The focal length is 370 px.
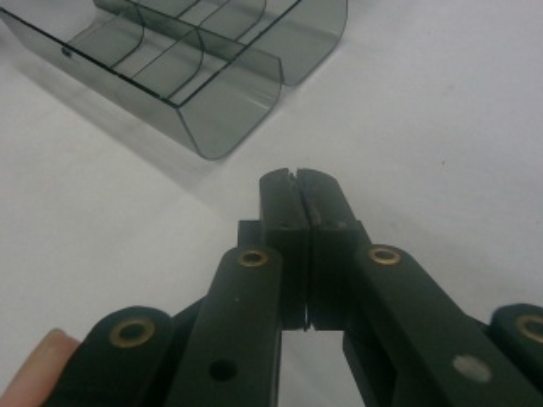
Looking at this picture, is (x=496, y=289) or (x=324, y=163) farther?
(x=324, y=163)

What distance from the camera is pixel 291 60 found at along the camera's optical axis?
187 millimetres

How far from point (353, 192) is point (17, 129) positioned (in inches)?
8.11

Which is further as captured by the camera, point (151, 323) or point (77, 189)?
point (77, 189)

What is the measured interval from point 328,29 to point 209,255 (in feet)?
0.449

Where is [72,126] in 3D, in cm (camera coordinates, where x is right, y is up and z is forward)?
(-11.9, 4.6, 21.7)

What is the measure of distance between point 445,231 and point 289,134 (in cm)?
8.6

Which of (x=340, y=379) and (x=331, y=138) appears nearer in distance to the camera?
(x=340, y=379)

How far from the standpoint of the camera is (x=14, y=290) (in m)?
0.163

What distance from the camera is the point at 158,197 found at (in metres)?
0.179

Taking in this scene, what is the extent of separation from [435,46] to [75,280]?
220 mm

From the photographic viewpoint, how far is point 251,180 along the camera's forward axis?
0.176 m

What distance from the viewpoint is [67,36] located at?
0.265m

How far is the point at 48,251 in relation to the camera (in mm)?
172

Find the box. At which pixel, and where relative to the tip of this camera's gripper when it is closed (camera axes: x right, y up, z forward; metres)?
(238, 111), offset (-0.023, 0.051, 0.063)

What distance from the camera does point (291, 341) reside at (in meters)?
0.134

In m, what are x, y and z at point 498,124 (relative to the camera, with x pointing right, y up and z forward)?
(0.105, 0.037, 0.172)

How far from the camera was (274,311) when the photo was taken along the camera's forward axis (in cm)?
6.0
